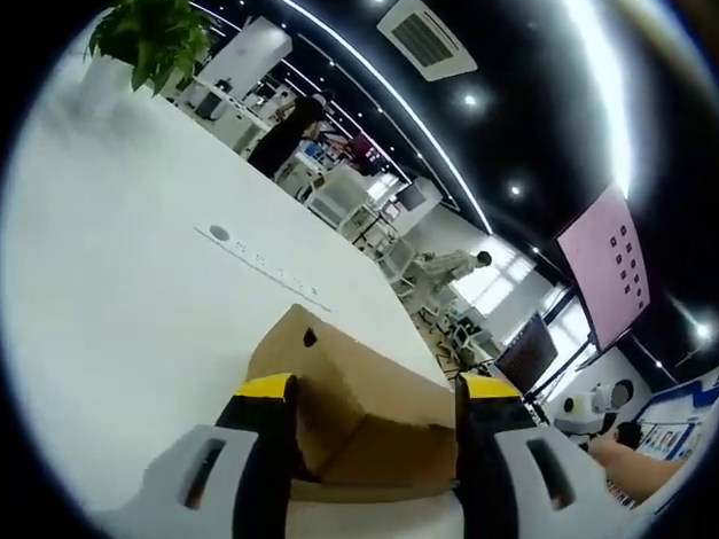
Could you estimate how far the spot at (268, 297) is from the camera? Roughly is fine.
1 ft
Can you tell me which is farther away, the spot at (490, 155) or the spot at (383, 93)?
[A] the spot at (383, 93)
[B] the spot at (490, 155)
A
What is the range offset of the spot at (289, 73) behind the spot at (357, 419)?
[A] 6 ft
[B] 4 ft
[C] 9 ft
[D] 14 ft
D
